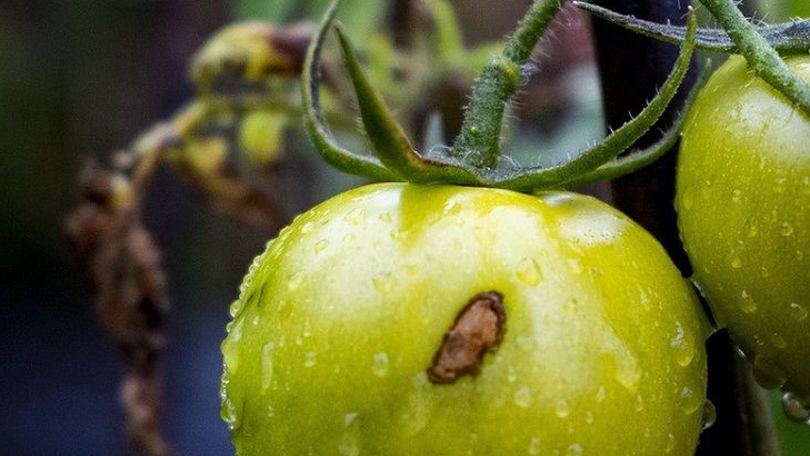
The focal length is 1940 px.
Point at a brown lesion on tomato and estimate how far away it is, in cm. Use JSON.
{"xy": [469, 339], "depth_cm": 23.6}
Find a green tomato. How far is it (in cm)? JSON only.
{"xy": [466, 405], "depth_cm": 23.7}
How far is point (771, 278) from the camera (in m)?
0.245
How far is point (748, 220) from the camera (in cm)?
24.4
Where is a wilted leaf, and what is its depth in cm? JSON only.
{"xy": [128, 300], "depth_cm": 38.1}
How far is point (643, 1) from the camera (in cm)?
27.4
